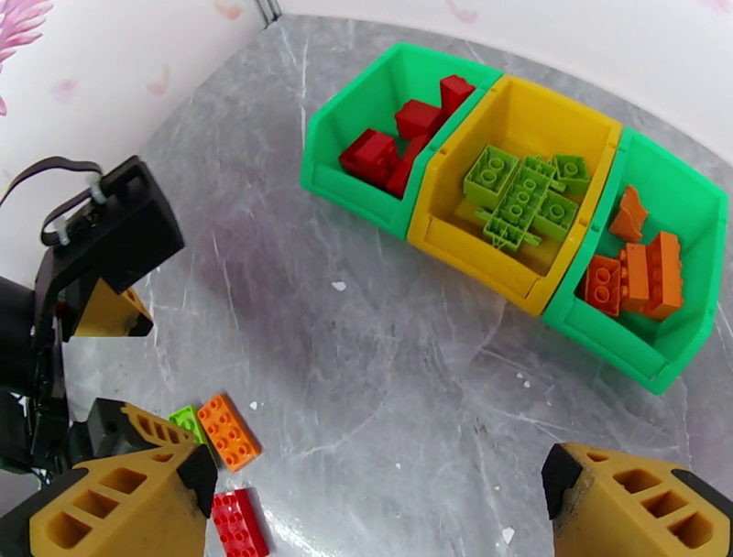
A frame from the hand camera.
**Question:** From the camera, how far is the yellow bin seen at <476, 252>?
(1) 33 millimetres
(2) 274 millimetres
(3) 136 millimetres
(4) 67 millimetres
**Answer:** 2

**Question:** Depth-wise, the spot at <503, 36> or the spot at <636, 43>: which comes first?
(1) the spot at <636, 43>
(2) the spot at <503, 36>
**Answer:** 1

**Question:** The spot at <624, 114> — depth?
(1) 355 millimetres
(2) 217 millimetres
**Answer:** 1

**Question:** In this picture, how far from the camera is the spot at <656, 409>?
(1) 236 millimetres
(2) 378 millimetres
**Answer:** 1

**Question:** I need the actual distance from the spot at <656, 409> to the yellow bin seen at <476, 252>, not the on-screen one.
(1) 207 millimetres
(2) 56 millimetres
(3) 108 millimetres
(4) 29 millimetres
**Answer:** 1

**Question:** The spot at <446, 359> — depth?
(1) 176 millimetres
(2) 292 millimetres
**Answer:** 2

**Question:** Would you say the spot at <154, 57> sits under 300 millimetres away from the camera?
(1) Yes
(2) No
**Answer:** 2

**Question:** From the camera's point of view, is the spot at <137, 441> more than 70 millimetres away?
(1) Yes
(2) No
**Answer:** 1

